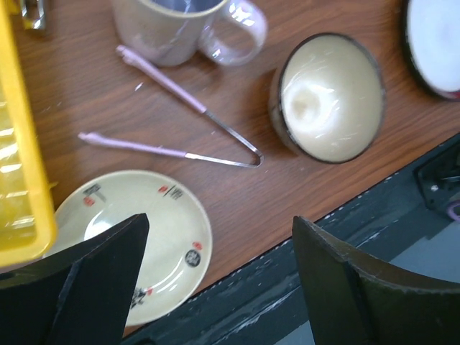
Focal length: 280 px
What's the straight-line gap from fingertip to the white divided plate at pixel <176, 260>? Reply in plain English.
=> Something like 168 mm.
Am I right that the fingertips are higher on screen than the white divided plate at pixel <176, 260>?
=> Yep.
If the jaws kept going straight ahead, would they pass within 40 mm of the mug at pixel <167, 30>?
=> Nope
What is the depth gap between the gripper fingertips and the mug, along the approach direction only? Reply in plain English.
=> Looks like 129 mm.
